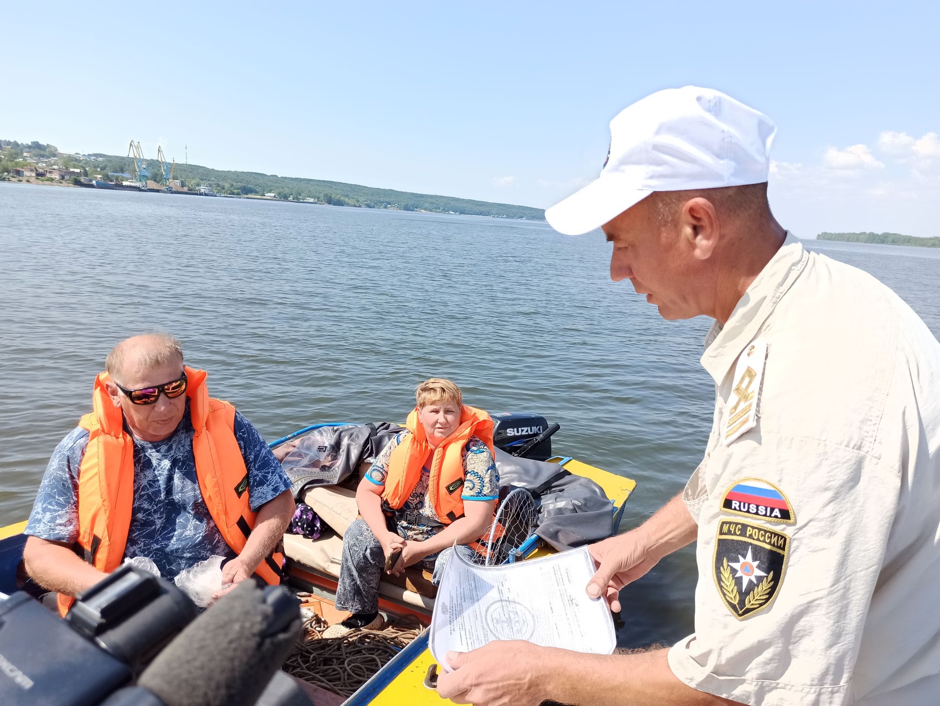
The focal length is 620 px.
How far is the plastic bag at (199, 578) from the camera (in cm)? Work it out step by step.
Opposite edges: (224, 557), (187, 595)
Actual span ≈ 26.1 cm
Span in pixels = √((224 − 187)² + (595 − 557)²) = 53 px
Distance from the camera = focal length × actual span / span in pixels = 620 × 26.1 / 53 = 305.3 cm
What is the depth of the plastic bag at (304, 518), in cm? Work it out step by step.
Opposite edges: (292, 516), (326, 528)
Actual span ≈ 26.7 cm
Span in pixels = √((326 − 292)² + (528 − 516)²) = 36 px
Distance from the camera = focal length × actual span / span in pixels = 620 × 26.7 / 36 = 459.8 cm
